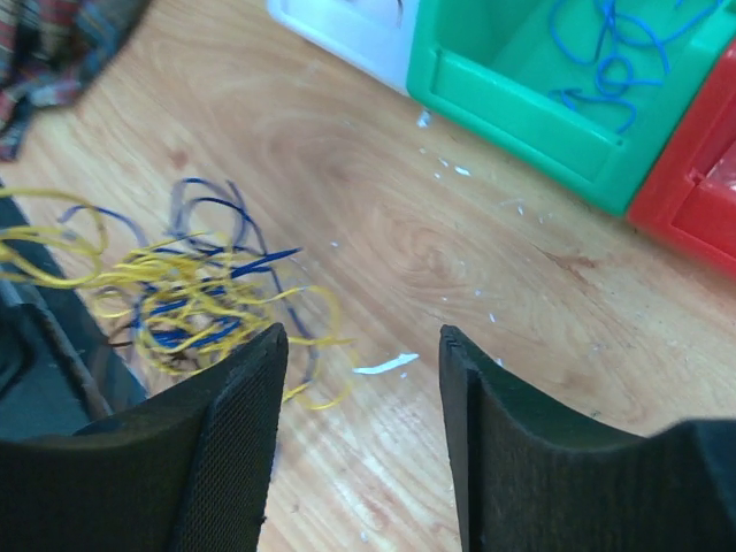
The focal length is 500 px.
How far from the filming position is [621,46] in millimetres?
239

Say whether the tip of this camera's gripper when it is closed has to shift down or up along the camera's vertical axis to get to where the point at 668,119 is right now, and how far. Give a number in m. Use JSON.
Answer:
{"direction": "up", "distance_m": 0.072}

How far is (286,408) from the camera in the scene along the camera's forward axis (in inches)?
10.10

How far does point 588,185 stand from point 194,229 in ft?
0.764

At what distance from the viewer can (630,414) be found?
0.644 feet

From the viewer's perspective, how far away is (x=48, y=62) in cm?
40.1

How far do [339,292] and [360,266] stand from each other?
1.8cm

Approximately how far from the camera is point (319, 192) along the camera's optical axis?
0.945 feet

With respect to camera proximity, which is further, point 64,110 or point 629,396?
point 64,110

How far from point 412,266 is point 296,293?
0.068 m

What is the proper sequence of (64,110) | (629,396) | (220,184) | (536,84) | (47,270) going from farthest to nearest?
(64,110) > (47,270) > (220,184) > (536,84) > (629,396)

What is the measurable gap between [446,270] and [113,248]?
0.234 metres

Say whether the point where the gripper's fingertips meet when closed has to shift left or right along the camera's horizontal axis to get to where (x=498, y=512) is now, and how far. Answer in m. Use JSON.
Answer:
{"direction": "right", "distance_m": 0.020}

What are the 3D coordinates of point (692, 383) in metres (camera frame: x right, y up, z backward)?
(0.129, -0.043, -0.191)

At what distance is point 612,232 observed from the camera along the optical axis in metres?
0.219

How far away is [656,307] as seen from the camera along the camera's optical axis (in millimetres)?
204

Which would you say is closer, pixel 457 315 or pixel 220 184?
pixel 457 315

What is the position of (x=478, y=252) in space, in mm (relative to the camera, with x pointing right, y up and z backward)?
(54, 12, -241)

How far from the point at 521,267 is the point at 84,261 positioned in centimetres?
29.4

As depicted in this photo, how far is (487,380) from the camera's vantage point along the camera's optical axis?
9.7 cm

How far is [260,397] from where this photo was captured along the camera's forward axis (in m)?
0.112

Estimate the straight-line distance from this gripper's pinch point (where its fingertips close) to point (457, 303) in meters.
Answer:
0.099

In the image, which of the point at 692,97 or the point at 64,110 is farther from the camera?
the point at 64,110

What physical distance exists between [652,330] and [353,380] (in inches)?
5.40

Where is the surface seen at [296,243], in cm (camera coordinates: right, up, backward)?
(-4.1, 1.9, -28.4)

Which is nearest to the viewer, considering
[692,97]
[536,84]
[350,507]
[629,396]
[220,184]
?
[692,97]

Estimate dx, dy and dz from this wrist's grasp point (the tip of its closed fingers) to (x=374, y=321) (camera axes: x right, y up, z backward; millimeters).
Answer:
(4, -4, -102)
